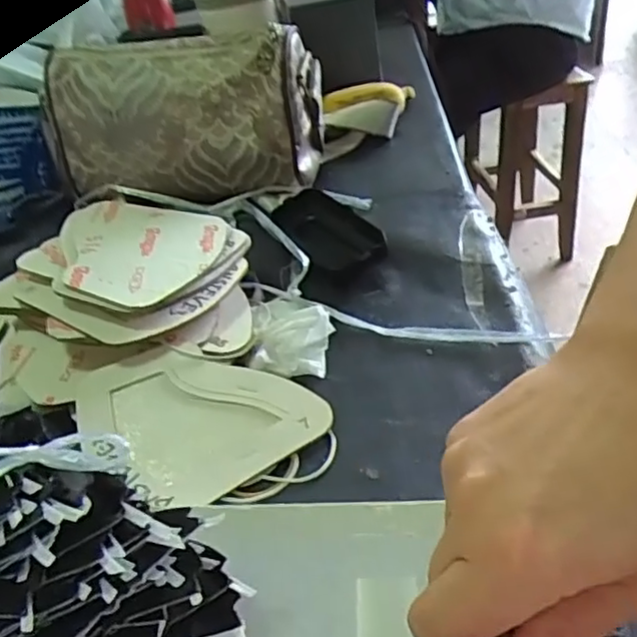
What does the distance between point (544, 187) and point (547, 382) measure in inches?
77.22

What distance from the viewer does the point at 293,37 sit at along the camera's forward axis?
0.540m

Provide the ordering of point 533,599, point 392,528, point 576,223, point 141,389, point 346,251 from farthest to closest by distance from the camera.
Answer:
point 576,223 → point 346,251 → point 141,389 → point 392,528 → point 533,599

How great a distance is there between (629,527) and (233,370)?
0.256m

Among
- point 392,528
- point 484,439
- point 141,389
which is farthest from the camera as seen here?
point 141,389

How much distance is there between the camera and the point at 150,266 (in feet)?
1.412

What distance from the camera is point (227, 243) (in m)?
0.471

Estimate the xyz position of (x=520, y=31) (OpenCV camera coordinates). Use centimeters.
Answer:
(48.1, -68.3, 153.3)

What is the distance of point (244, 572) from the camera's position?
0.281 meters

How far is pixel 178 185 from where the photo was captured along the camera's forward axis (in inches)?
22.81

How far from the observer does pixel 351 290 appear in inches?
18.83

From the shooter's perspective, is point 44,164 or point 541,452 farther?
point 44,164

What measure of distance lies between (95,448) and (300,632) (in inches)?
6.62

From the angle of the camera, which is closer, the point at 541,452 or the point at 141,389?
the point at 541,452

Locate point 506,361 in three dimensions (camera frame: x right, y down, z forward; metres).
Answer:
(0.116, 0.026, 0.399)

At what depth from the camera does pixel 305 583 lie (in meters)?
0.274

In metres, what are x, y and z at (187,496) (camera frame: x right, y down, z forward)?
(-0.070, 0.096, 0.346)

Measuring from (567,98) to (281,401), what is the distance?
1.553 m

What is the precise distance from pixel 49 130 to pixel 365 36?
1.458ft

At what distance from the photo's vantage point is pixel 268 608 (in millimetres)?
267

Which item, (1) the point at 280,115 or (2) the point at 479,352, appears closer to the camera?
(2) the point at 479,352

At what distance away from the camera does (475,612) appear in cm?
18.8

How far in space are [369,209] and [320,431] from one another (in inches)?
9.78
